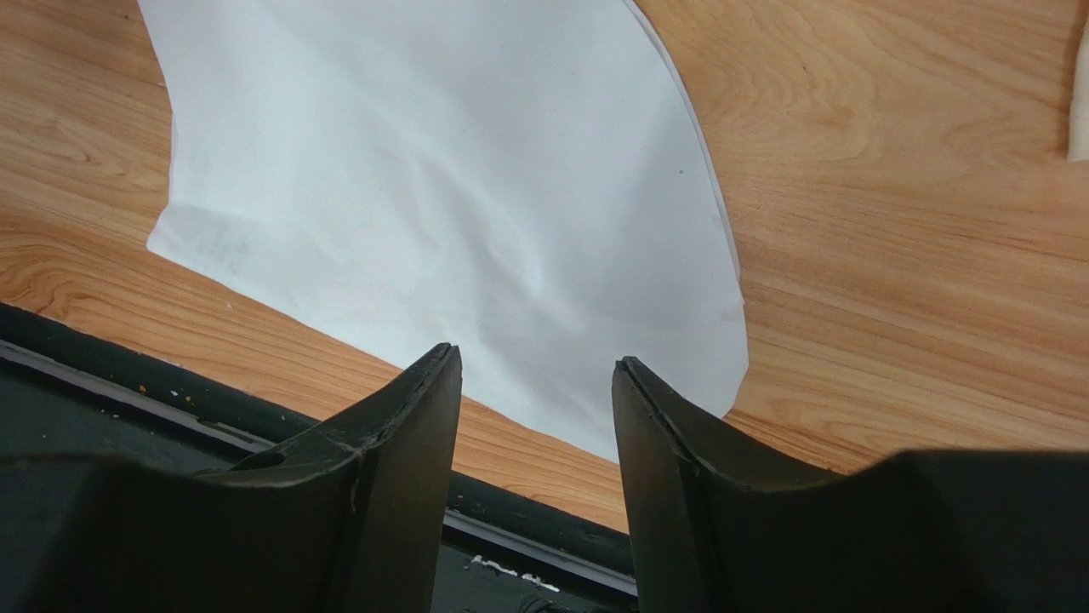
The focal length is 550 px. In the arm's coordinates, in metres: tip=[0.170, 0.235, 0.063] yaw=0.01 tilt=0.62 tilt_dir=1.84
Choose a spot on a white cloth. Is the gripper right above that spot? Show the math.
White cloth: at (444, 186)
Where the gripper would land: (563, 310)
Gap right in the image ≈ -0.042 m
Gap up in the image ≈ 0.044 m
Image right, in the arm's axes = (cos(yaw), sin(yaw)) = (cos(0.01), sin(0.01)) = (1.000, 0.010)
Image up, in the arm's axes = (-sin(yaw), cos(yaw)) = (-0.010, 1.000)
Move = gap right × image right + gap up × image up = -0.042 × (1.000, 0.010) + 0.044 × (-0.010, 1.000) = (-0.042, 0.044) m
New position = tip + move = (0.170, 0.235) + (-0.042, 0.044) = (0.128, 0.279) m
Distance to move = √((-0.042)² + 0.044²) = 0.061 m
Lined up (within 0.02 m)? 0.061 ≥ 0.02, so no
